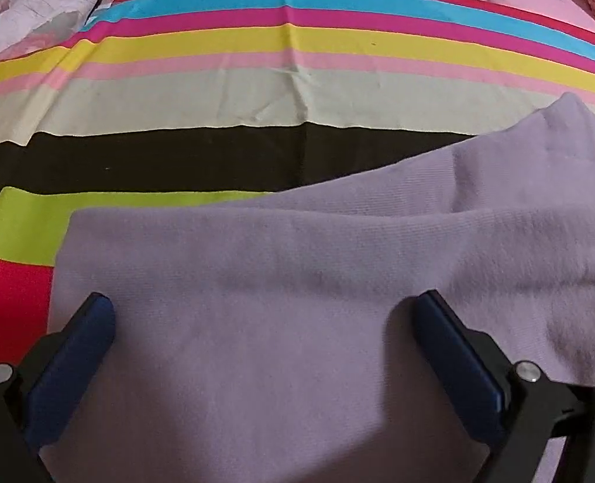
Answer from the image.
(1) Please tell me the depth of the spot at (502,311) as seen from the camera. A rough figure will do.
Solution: About 11 centimetres.
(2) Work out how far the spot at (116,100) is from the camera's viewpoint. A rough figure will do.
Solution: About 19 centimetres.
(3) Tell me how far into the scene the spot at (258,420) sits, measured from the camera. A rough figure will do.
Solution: About 10 centimetres.
